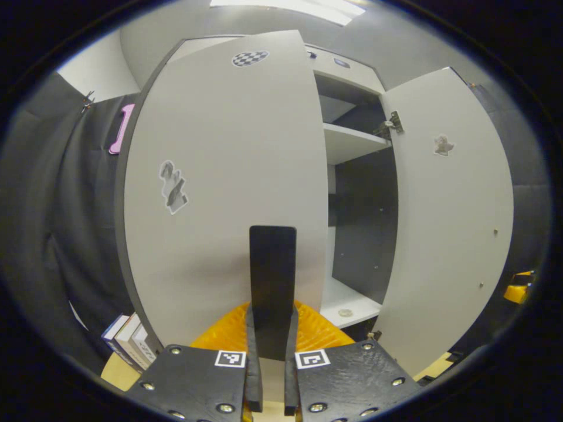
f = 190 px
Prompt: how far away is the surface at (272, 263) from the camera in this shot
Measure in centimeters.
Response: Maybe 11.6 cm.

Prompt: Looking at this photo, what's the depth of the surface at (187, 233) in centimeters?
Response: About 15.4 cm.

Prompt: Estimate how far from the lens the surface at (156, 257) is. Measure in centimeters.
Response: Roughly 14.4 cm.

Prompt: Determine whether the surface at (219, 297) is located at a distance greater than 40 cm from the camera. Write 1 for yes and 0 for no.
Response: 0

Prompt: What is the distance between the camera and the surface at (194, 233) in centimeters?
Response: The depth is 15.6 cm.

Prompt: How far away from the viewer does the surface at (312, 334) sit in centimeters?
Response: 8.7 cm, roughly.

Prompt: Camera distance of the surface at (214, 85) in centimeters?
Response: Depth: 15.4 cm.

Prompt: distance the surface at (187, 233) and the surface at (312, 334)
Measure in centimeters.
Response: roughly 13.8 cm

